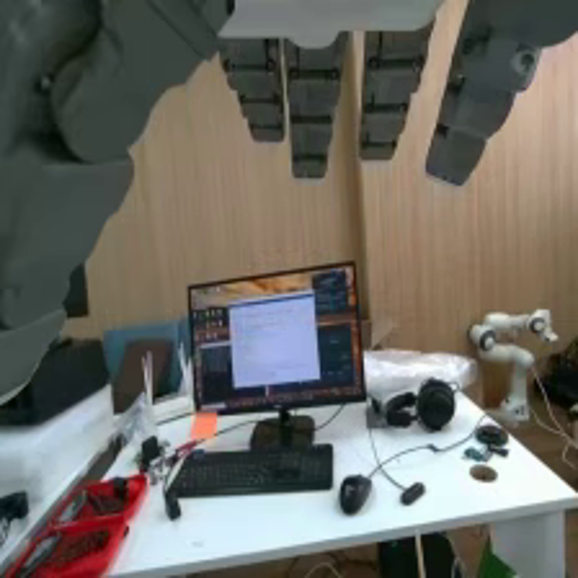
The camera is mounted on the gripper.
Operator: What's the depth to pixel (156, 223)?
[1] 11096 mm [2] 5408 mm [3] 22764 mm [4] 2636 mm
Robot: 4
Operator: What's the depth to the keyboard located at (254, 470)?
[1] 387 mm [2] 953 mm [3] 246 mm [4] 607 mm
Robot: 2
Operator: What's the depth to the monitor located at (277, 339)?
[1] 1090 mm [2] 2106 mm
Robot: 1
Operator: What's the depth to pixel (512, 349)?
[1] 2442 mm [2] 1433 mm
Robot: 1
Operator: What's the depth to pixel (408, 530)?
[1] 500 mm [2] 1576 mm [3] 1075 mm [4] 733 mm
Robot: 4
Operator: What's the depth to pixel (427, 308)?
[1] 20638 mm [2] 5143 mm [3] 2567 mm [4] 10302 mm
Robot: 3
